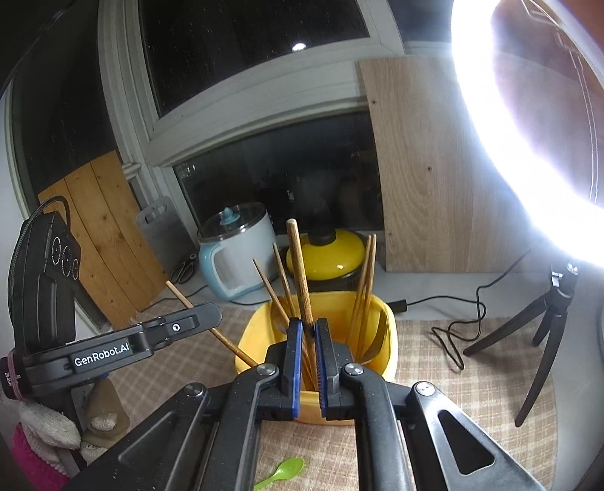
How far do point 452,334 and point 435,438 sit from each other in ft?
1.07

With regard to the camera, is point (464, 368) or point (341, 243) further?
point (341, 243)

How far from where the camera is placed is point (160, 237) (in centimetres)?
61.6

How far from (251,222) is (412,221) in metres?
0.31

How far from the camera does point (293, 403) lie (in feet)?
0.22

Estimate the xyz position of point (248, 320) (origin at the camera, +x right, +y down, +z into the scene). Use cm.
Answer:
(-10.9, 11.1, 43.8)

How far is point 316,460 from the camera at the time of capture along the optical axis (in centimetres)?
20.5

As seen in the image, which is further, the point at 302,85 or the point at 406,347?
the point at 302,85

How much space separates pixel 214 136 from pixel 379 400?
22.48 inches

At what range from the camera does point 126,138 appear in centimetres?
47.8

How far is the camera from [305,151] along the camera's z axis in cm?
48.7

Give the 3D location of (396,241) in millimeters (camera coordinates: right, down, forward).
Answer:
(175, -42, 419)

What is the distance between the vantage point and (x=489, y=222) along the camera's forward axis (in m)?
0.33

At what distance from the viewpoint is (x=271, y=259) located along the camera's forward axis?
19.90 inches

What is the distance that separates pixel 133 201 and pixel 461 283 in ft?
2.74

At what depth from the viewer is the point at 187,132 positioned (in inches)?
18.35

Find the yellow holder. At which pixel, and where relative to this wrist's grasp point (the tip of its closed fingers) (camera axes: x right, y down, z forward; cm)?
[389,332], offset (7.4, 2.5, 6.0)
